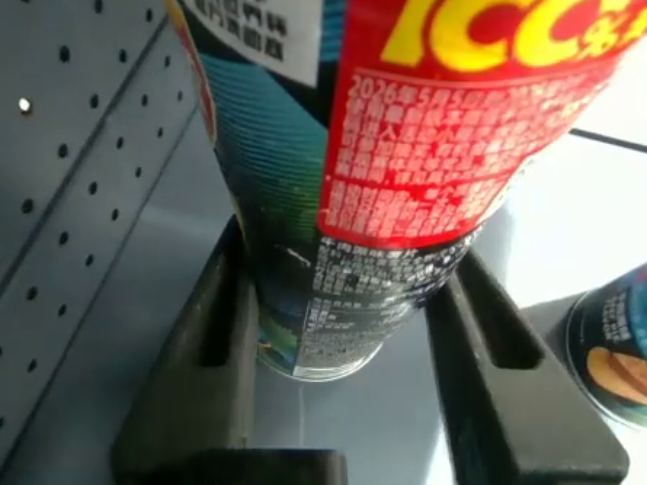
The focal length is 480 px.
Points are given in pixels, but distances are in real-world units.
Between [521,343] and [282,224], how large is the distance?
0.05m

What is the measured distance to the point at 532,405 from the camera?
0.246 feet

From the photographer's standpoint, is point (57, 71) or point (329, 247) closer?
point (329, 247)

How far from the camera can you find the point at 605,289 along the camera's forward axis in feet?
0.68

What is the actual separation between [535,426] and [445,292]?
3.1 cm

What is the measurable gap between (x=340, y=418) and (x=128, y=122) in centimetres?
15.3

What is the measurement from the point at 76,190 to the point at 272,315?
12.1 cm

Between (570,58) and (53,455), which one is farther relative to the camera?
(53,455)

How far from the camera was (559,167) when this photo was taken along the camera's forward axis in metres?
0.26

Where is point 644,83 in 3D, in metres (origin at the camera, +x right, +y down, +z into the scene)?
(0.186, -0.092, 0.288)

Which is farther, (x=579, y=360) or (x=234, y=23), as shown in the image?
(x=579, y=360)

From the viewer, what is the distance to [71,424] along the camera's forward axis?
0.612 feet

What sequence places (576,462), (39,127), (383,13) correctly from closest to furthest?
1. (383,13)
2. (576,462)
3. (39,127)

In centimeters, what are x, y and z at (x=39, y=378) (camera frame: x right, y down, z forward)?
(-11.6, 5.6, 19.0)

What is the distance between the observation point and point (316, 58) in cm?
4.6

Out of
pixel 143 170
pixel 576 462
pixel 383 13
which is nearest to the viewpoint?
pixel 383 13

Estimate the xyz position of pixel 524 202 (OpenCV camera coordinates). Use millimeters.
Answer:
(100, -20, 245)

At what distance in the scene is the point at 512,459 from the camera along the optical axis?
68mm

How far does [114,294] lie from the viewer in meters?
0.21

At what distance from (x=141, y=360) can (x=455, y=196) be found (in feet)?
0.58

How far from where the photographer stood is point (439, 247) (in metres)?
0.07

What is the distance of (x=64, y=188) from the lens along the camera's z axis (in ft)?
0.58

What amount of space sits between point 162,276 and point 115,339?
34 mm
